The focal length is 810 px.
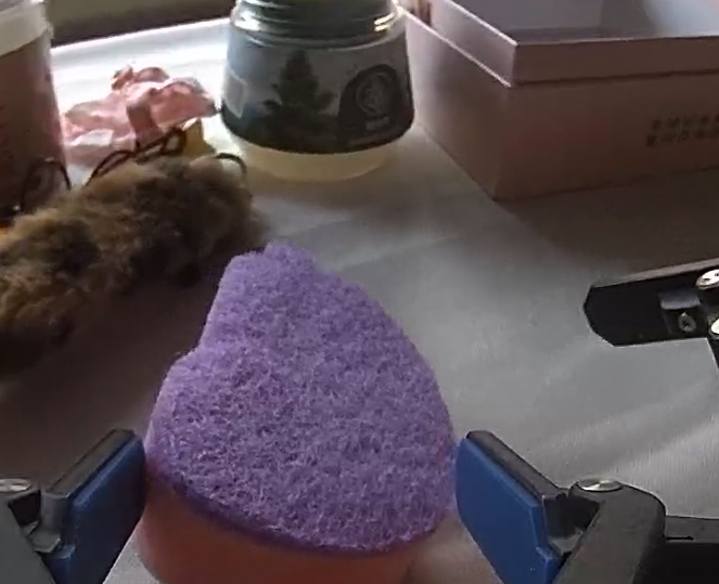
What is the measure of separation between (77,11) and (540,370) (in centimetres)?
204.0

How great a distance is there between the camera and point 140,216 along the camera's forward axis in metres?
0.257

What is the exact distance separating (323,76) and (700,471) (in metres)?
0.201

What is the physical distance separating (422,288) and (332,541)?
16.6cm

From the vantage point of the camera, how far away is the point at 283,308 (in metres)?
0.164

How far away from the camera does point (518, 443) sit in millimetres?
227

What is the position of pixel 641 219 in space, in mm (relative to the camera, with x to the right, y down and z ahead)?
(119, -30, 328)

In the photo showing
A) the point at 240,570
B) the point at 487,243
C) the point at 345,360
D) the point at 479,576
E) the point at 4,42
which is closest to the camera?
the point at 240,570

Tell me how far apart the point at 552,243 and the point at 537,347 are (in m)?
0.064

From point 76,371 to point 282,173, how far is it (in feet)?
0.454

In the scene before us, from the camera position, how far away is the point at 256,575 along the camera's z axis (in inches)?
5.12

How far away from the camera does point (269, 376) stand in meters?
0.150

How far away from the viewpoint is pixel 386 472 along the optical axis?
0.457 feet

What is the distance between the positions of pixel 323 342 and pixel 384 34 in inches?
7.84

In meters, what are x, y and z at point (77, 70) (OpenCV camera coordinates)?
(-0.163, -0.128, 0.439)

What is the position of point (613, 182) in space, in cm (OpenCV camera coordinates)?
(11.5, -4.8, 35.1)

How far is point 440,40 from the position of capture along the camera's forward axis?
34.8cm

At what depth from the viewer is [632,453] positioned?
22.3 centimetres

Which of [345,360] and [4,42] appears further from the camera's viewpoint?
[4,42]

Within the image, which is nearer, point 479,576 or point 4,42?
point 479,576

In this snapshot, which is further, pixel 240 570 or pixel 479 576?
pixel 479 576

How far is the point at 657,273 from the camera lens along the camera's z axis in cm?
19.3

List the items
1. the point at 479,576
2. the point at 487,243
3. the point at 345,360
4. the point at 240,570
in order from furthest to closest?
the point at 487,243, the point at 479,576, the point at 345,360, the point at 240,570
